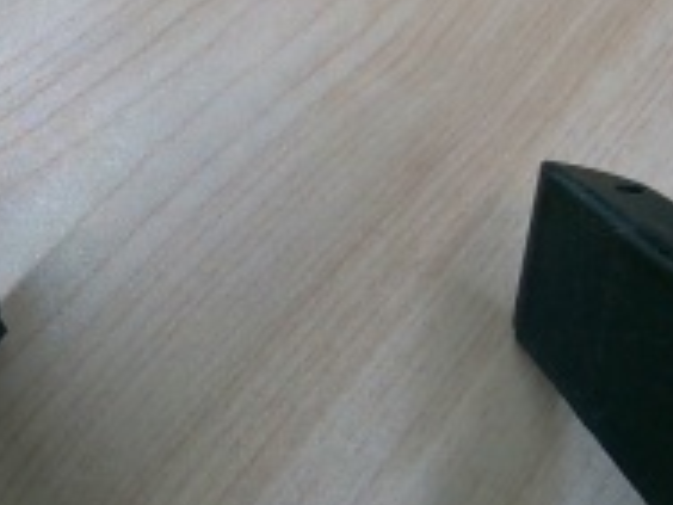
Q: The point at (431, 66) — depth? Report lengths in metres. Reply in plain English.
A: The point at (431, 66) has a depth from the camera of 0.128 m.
Q: Could you check if the point at (492, 345) is closer to the camera than 0.27 m? Reply YES or NO.
A: YES
Q: From the camera's viewpoint, is the point at (506, 34) closer in than the point at (588, 467)? Reply YES or NO.
A: NO
Q: In this photo, does the point at (485, 381) lie less than 0.2 m from the point the shot was taken from? Reply YES or NO.
A: YES
Q: How far does the point at (195, 159) lie from the point of view of this shot? Report lengths in metres. Reply in plain English.
A: Along the camera's viewing axis, the point at (195, 159) is 0.114 m out.
Q: Tell me how far into the scene the point at (488, 309) sits, measured from the camera. Report lengths in metres. Reply in plain English.
A: Along the camera's viewing axis, the point at (488, 309) is 0.112 m out.
